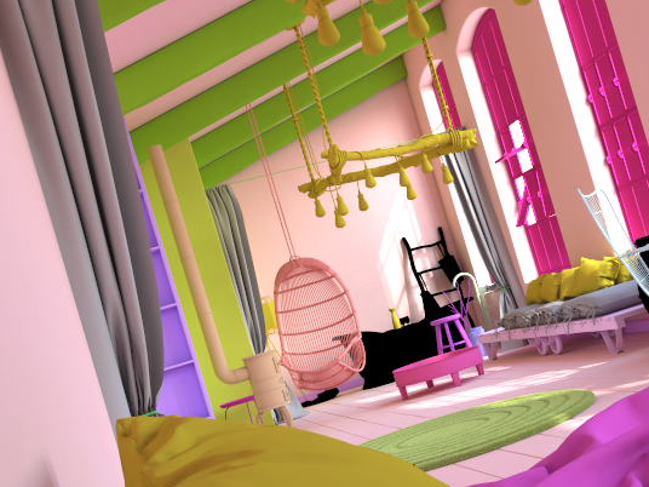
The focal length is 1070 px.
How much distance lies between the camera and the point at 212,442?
134 cm

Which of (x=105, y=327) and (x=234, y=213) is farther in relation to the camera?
(x=234, y=213)

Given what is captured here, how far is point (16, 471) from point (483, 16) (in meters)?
11.2

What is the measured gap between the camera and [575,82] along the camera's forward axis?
32.9 ft

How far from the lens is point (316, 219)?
1444cm

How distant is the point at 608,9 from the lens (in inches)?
346

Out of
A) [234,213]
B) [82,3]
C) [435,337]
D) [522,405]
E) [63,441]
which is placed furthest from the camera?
[435,337]

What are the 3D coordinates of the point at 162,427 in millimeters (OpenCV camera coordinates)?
(-235, 268, 1578)

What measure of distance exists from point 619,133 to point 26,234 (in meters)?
7.76

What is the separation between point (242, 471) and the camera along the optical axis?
1029 millimetres

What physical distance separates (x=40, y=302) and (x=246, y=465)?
5.26 ft

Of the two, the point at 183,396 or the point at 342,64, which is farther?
the point at 342,64

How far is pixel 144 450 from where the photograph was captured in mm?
1548

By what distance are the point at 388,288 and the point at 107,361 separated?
35.0 feet

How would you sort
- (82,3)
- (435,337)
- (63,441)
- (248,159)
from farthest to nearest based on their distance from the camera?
1. (248,159)
2. (435,337)
3. (82,3)
4. (63,441)

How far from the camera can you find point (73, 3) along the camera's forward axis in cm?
416

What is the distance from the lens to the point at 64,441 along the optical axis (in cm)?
214

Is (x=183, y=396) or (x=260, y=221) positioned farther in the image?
(x=260, y=221)

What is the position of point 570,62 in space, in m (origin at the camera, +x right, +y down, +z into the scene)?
(2.31, -1.70, 10.04)

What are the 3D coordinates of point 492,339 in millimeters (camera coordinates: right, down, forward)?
(1813, 1040, 11483)

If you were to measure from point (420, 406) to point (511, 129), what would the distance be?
185 inches

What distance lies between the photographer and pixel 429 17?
12679 millimetres

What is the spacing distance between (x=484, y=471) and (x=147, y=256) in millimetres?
1965
